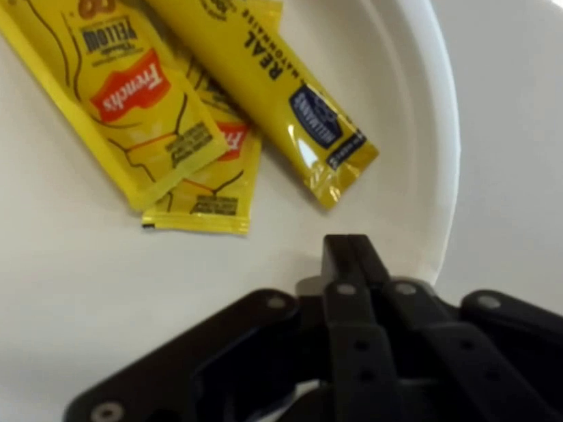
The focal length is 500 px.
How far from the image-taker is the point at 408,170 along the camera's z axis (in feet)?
0.59

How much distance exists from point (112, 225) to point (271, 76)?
2.83 inches

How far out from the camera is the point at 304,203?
182 millimetres

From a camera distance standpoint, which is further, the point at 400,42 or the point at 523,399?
the point at 400,42

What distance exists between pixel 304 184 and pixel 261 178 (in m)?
0.02

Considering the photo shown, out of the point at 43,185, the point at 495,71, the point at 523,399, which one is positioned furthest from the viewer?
the point at 495,71

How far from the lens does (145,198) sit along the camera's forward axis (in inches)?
6.36

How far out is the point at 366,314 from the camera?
11.5 cm

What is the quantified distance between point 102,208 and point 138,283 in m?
0.03

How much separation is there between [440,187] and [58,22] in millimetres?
135

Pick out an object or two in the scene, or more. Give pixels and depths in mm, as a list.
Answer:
- end seal (345, 179): 178 mm
- plate (18, 260): 157 mm

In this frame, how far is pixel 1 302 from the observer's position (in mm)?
157

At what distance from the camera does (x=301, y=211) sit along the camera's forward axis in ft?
0.60

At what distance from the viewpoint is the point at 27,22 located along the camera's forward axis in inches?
5.55

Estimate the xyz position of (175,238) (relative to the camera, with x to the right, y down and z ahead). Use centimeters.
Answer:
(-3.7, 1.0, 17.3)

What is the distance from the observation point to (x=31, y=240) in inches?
6.16

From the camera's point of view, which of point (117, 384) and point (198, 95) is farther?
point (198, 95)

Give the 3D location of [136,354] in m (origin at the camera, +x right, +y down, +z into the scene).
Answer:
(-0.051, 0.051, 0.174)
